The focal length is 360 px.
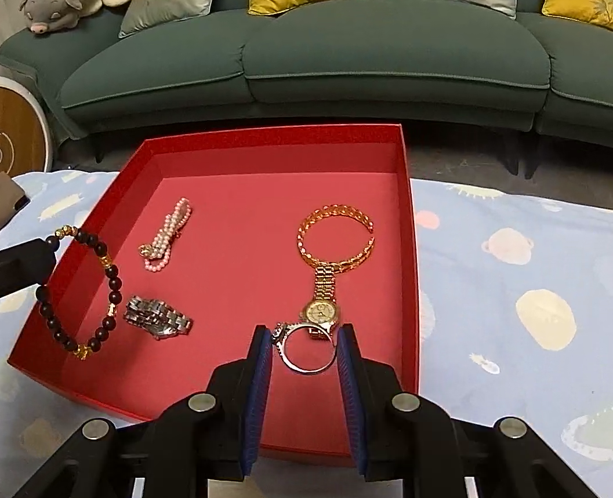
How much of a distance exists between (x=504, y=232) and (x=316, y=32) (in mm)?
682

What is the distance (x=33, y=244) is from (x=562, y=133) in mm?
972

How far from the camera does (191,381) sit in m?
0.201

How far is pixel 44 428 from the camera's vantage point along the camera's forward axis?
0.591 ft

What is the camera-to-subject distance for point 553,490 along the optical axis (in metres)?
0.045

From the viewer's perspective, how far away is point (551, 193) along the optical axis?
0.787m

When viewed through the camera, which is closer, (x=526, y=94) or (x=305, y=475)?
(x=305, y=475)

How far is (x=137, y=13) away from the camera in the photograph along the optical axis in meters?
1.002

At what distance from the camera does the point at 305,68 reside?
0.712 metres

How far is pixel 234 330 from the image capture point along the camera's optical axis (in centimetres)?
22.3

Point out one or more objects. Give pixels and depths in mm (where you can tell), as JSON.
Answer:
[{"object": "steel watch", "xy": [156, 318], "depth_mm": 216}, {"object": "pearl strand", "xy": [165, 236]}, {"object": "silver ring", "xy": [305, 349]}, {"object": "dark bead bracelet", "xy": [81, 294]}, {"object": "gold watch", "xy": [326, 274], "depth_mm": 227}, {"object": "red tray", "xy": [409, 272]}]

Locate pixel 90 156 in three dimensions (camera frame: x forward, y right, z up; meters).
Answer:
(1.247, -0.895, 0.380)

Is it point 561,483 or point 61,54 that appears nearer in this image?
point 561,483

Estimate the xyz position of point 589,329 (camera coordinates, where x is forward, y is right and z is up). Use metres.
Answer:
(0.179, 0.190, -0.055)

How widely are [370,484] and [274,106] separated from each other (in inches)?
33.33

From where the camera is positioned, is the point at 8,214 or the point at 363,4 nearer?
the point at 8,214

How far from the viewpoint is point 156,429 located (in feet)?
0.220

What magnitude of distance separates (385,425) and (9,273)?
0.479 feet
